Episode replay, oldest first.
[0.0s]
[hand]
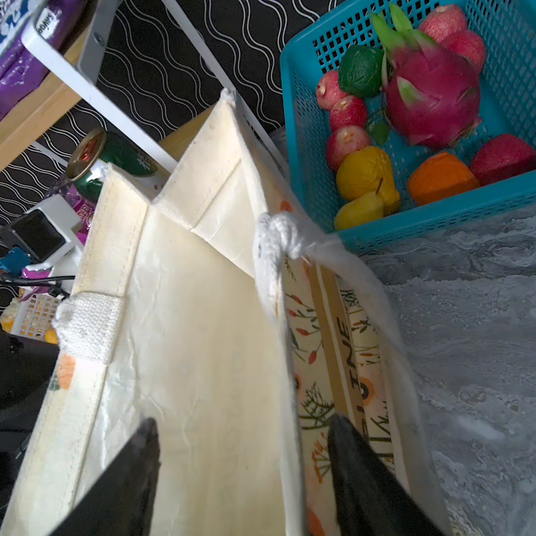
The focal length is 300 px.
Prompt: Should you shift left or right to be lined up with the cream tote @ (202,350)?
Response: left

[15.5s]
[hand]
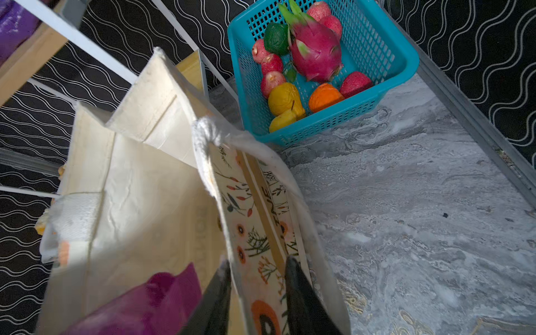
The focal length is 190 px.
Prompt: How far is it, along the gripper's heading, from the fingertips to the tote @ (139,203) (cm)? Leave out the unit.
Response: 10.0

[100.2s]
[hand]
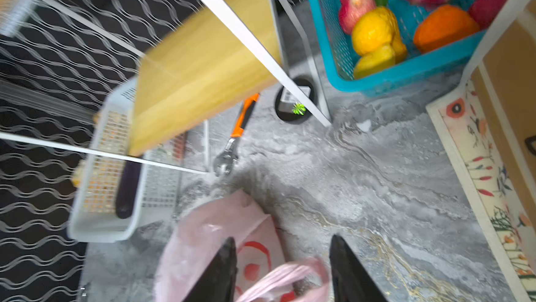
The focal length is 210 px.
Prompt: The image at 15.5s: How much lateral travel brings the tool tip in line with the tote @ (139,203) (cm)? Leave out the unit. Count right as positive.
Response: -12.5

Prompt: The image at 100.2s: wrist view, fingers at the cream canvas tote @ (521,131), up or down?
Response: up

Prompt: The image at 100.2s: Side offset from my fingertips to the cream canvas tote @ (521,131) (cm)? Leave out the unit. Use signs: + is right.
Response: 18.0

